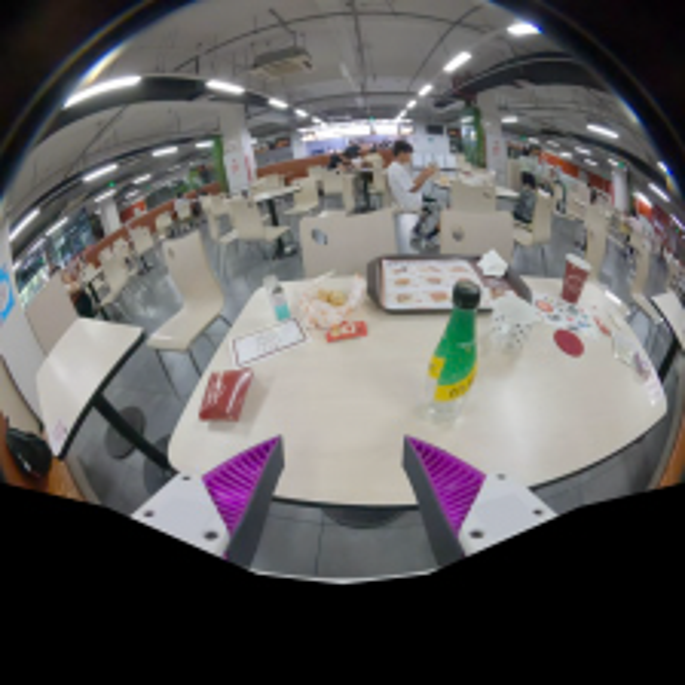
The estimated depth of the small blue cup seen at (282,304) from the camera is fifty-nine centimetres.
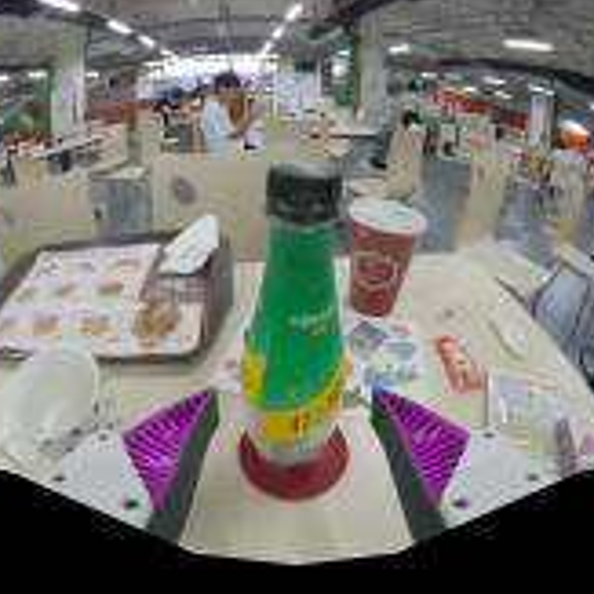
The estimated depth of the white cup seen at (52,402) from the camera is twenty centimetres.
